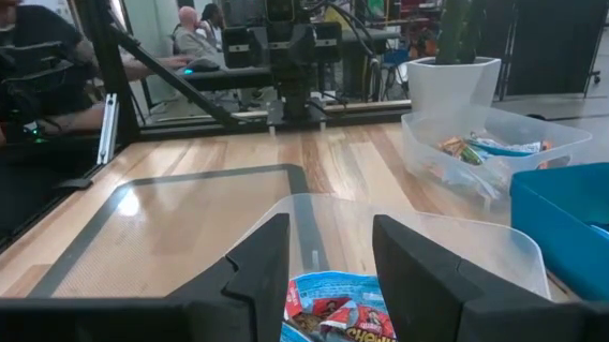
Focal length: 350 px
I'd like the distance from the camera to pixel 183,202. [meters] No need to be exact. ~0.49 m.
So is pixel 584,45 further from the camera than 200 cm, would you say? Yes.
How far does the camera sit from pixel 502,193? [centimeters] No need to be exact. ~38 cm.
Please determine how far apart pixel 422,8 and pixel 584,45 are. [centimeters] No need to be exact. ~146 cm.
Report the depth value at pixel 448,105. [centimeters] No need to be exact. ~56 cm.
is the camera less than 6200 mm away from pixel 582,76 Yes.
